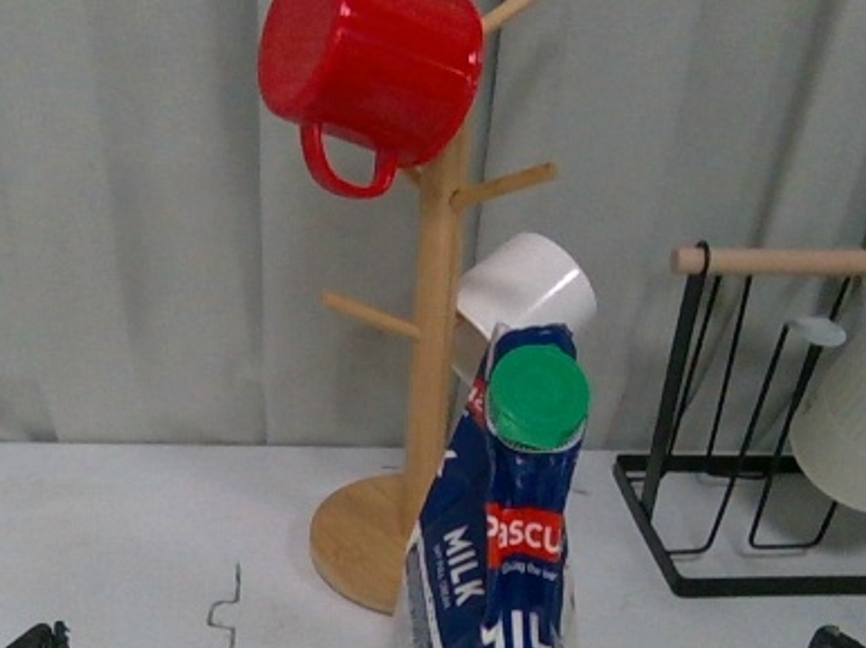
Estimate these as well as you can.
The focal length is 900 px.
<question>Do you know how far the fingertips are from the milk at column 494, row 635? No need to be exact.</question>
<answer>Roughly 18 cm</answer>
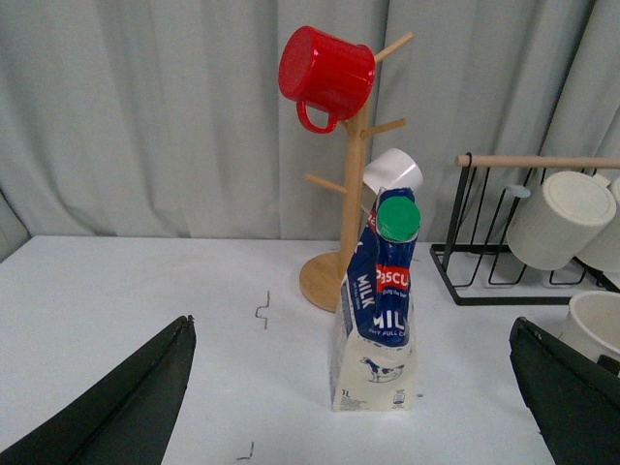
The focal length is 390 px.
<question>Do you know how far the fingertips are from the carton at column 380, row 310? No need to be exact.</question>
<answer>Roughly 18 cm</answer>
